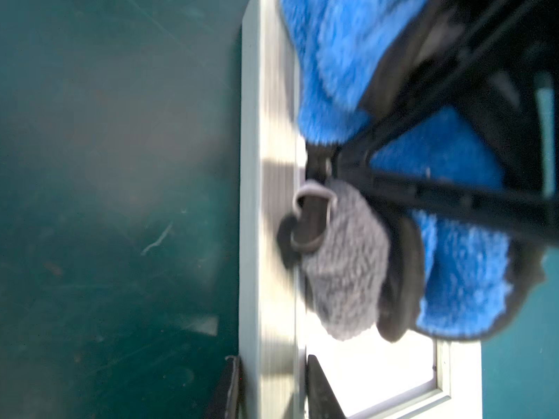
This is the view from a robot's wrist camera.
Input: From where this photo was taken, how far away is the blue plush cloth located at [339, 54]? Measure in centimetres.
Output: 6.8 cm.
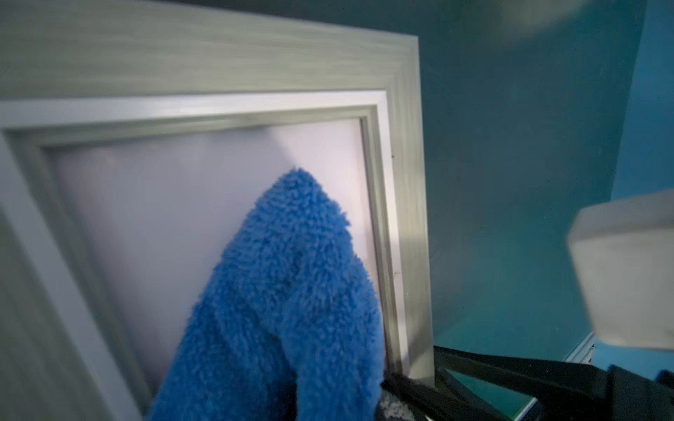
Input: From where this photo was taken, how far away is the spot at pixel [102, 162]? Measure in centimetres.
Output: 6.5 cm.
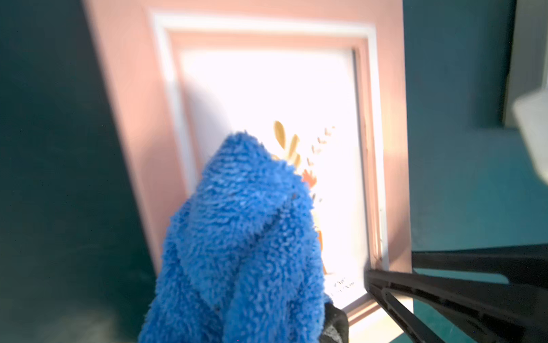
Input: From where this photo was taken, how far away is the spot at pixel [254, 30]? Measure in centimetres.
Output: 10.0 cm.
